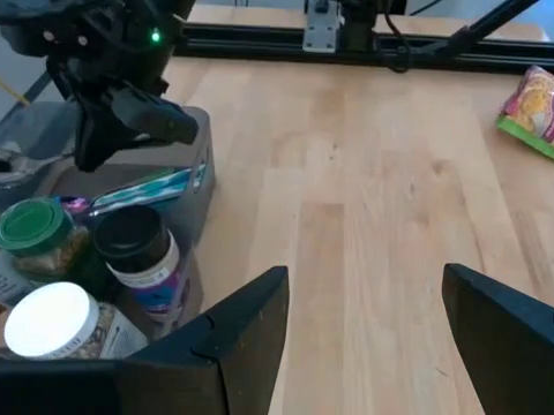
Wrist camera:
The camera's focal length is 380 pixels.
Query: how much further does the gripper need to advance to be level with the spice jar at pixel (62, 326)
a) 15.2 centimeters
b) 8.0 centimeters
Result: b) 8.0 centimeters
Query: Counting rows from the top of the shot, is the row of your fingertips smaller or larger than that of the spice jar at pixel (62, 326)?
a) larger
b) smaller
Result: b) smaller
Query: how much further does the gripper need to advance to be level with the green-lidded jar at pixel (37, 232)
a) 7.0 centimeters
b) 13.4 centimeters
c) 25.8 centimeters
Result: b) 13.4 centimeters
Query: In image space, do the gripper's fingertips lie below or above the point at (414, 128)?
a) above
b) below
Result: b) below
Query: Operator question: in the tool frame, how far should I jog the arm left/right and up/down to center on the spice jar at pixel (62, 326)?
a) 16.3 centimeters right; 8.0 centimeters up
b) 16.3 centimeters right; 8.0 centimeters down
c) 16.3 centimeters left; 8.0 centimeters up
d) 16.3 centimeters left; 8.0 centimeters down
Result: d) 16.3 centimeters left; 8.0 centimeters down
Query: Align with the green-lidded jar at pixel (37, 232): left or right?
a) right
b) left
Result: b) left
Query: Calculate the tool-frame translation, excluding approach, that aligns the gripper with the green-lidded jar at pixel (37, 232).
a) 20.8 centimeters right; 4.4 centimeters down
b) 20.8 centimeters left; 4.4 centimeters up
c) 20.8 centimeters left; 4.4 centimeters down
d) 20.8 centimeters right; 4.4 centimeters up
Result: c) 20.8 centimeters left; 4.4 centimeters down
